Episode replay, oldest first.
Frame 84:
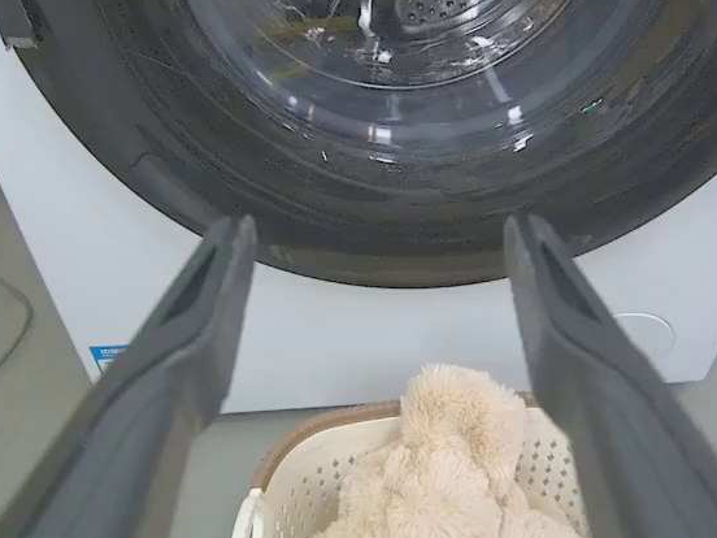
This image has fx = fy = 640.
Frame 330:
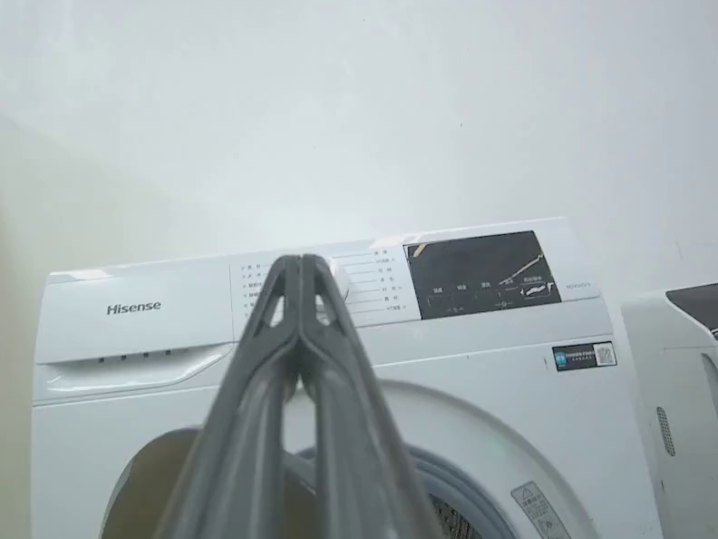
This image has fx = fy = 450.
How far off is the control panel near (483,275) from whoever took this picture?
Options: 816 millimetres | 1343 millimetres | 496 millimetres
496 millimetres
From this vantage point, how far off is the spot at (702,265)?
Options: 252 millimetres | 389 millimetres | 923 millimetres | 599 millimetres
923 millimetres
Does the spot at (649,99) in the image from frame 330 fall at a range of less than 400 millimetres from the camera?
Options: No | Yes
No
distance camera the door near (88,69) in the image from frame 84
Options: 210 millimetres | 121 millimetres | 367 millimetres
367 millimetres
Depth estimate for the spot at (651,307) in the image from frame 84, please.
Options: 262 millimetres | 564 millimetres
564 millimetres
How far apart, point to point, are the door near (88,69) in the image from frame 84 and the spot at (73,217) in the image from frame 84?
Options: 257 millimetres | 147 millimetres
147 millimetres
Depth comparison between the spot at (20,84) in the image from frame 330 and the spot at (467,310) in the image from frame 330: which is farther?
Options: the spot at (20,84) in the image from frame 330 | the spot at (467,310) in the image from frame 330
the spot at (20,84) in the image from frame 330
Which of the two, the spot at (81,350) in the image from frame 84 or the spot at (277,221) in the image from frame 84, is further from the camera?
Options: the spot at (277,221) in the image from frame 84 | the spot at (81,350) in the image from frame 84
the spot at (81,350) in the image from frame 84
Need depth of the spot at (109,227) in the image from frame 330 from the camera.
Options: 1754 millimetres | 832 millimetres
832 millimetres
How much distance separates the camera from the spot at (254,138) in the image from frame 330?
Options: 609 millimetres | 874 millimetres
874 millimetres
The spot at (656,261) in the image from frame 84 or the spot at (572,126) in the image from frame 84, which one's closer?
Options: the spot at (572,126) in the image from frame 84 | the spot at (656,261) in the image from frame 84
the spot at (572,126) in the image from frame 84
